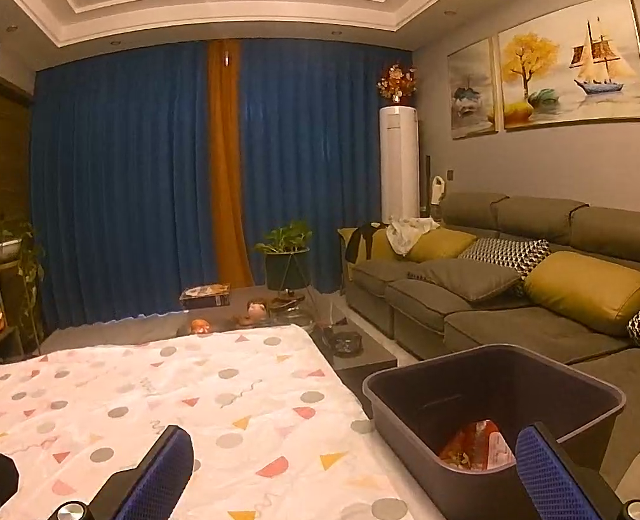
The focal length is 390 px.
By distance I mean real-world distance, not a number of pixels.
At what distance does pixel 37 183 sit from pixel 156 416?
11.417ft

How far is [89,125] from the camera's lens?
294.3cm

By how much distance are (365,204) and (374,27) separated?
5.622 ft

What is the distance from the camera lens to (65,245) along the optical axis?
2984mm

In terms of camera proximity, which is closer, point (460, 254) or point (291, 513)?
point (291, 513)

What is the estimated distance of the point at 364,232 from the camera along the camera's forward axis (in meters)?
3.02

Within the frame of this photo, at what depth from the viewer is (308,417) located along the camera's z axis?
1.505 feet

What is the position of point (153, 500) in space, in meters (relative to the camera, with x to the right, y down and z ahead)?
(-0.043, 0.057, 0.077)

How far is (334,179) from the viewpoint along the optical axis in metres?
3.59

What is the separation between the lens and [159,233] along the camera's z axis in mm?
3222

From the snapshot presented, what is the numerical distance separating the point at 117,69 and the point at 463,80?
300.1 centimetres

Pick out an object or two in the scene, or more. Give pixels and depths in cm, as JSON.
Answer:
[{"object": "dark grey bin", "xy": [597, 397], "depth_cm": 33.0}]

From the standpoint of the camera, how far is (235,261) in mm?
3394

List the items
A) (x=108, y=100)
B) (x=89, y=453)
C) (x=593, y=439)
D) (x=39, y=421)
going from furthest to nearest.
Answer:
(x=108, y=100)
(x=39, y=421)
(x=89, y=453)
(x=593, y=439)

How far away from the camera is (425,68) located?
11.269 feet

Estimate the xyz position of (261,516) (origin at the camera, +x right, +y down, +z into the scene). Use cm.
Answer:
(-5.7, 22.2, 29.0)

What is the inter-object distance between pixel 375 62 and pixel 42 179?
3295 mm

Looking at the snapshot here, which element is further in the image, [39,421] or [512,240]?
[512,240]
